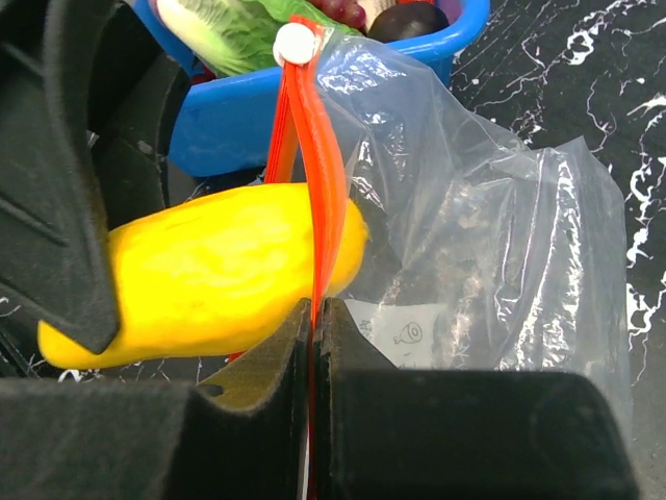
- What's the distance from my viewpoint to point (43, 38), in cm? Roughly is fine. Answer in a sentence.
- The photo places point (43, 38) at a depth of 14 centimetres.
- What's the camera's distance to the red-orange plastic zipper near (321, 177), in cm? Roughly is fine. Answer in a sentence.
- The photo places the red-orange plastic zipper near (321, 177) at a depth of 14 centimetres.
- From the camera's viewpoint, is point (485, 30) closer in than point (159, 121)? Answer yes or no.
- no
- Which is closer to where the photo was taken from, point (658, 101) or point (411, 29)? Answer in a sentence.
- In this photo, of point (658, 101) and point (411, 29), the one closer to the camera is point (411, 29).
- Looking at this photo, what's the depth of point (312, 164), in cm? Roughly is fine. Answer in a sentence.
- Relative to the camera, point (312, 164) sits at a depth of 14 centimetres.
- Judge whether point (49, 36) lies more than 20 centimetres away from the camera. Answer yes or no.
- no
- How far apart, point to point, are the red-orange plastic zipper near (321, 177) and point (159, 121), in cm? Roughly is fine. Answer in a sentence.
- The Euclidean distance from the red-orange plastic zipper near (321, 177) to point (159, 121) measures 10 centimetres.
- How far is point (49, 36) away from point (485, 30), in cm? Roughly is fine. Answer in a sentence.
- The vector from point (49, 36) to point (485, 30) has a length of 42 centimetres.
